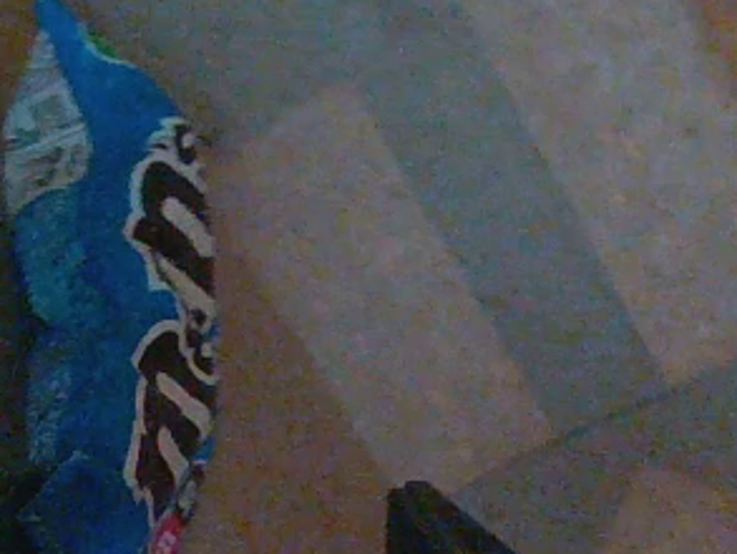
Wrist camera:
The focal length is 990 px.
At what distance from the camera does the blue snack packet at [111, 368] appear? Tell me briefly. Maybe 16.8 cm.
What's the camera's distance to the spot at [89, 64]? Answer in a sentence. Its depth is about 20.1 cm.
Tell me how far into the scene the spot at [6, 222] sits, measured from the camera. Tell me briefly. 19.0 cm.
Is the spot at [421, 514] more than 5.7 cm from where the picture was taken? Return a boolean. true
Depth estimate for the spot at [436, 514], please. Tell me briefly. About 12.1 cm.
Guess how far the spot at [121, 283] is from the lens. Tell me briefly. About 17.6 cm from the camera.
